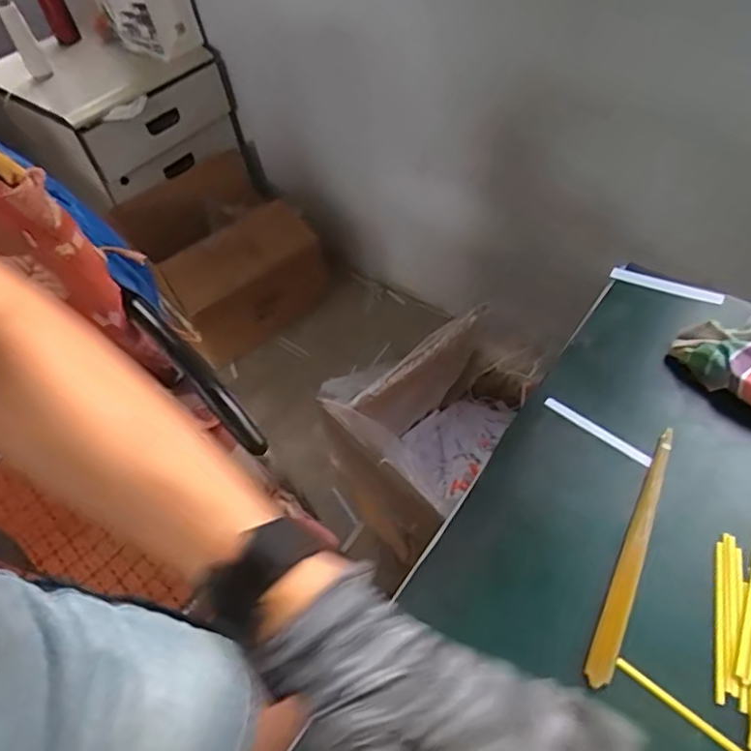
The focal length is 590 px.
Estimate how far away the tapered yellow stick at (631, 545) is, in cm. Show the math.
Opposite edges: (667, 428), (595, 689)
Real size ≈ 20.3 cm
Size in the image = √((667 − 595)² + (689 − 428)²) = 271 px
Distance = focal length × real size ÷ size in the image = 590 × 20.3 ÷ 271 = 44.2 cm
